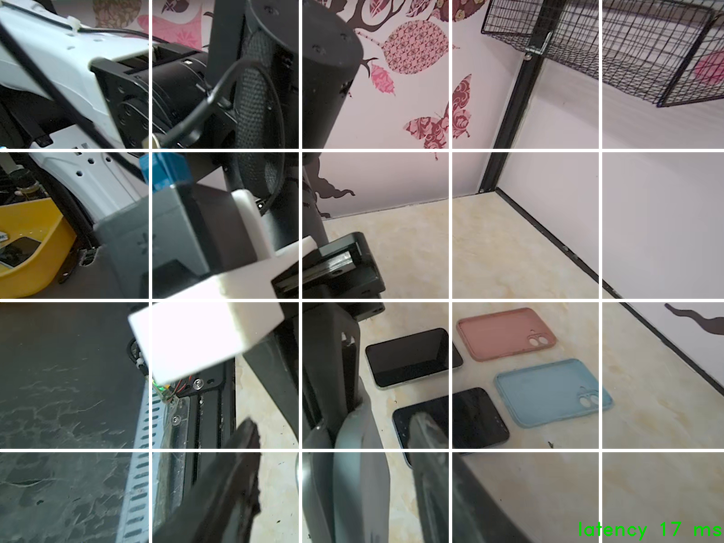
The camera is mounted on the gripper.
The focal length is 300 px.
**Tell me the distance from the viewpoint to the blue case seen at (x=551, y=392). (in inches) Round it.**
Around 18in

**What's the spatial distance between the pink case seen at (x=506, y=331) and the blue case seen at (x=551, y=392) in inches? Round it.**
Around 4in

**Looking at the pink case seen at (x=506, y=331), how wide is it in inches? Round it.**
Around 3in

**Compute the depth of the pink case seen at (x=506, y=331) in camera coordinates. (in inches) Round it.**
Around 21in

